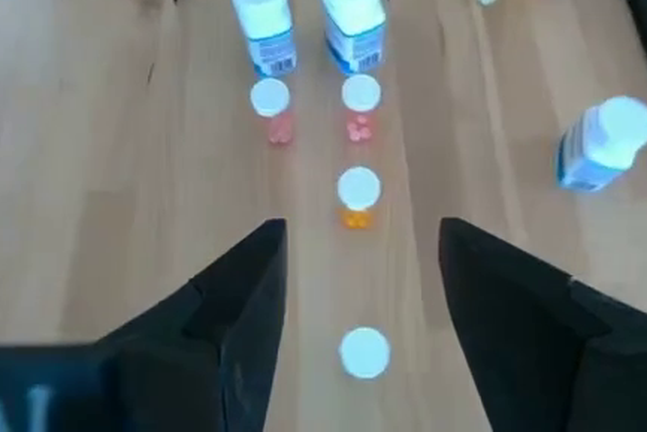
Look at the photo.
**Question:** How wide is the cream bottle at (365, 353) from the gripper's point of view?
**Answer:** 2.8 cm

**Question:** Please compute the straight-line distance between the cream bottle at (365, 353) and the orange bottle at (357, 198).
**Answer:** 9.1 cm

